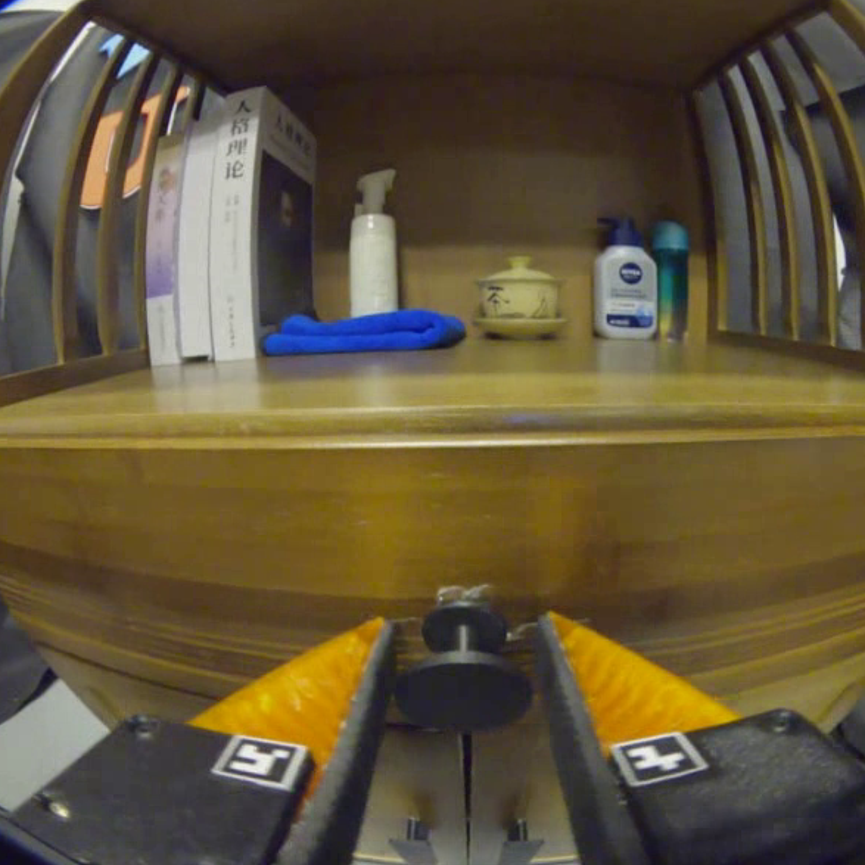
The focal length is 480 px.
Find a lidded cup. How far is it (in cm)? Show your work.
Position in the image: (522, 295)
Edges: (479, 297), (559, 297)
Apparent size = 559 - 479 = 80 px
True size ≈ 6.9 cm
Distance from the camera = focal length * true size / apparent size = 480 * 6.9 / 80 = 41.4 cm
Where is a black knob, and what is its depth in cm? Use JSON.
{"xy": [463, 688], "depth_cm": 11.3}
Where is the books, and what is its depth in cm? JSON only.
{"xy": [235, 230], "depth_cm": 29.0}
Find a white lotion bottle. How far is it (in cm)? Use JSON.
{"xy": [625, 285], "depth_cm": 41.5}
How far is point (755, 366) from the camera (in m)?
0.226
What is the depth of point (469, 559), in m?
0.133
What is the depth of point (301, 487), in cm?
12.8
